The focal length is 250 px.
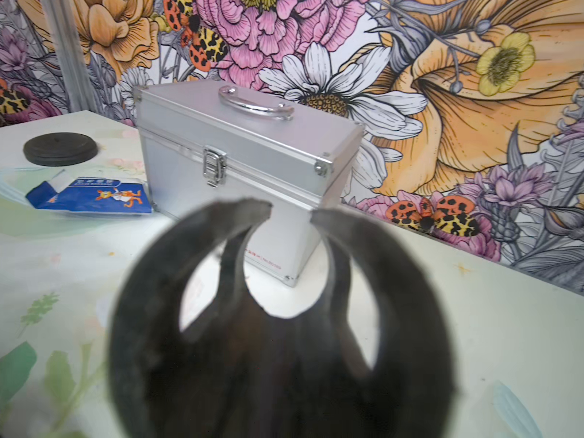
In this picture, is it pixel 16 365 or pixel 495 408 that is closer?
pixel 16 365

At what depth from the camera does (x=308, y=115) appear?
1.035 ft

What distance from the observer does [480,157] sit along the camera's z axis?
0.432 metres

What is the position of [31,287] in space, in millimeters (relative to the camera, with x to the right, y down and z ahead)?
(-274, 67, 226)

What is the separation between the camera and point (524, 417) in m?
0.261

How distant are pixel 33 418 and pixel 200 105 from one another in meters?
0.295

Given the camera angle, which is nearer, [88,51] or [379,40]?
[379,40]

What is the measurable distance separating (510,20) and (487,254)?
0.344m

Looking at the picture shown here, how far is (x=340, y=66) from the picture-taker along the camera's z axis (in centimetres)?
42.6

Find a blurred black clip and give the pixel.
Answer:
[281,322]

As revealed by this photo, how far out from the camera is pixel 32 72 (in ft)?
1.673

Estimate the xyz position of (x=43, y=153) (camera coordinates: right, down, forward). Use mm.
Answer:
(-431, -105, 383)

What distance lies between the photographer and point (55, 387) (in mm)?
174

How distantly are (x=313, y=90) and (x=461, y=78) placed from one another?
0.217 m

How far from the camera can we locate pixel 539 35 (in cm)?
35.4

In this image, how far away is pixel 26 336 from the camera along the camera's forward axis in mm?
194

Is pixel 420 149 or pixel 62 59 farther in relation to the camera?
pixel 62 59

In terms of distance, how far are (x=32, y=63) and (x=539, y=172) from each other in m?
1.001
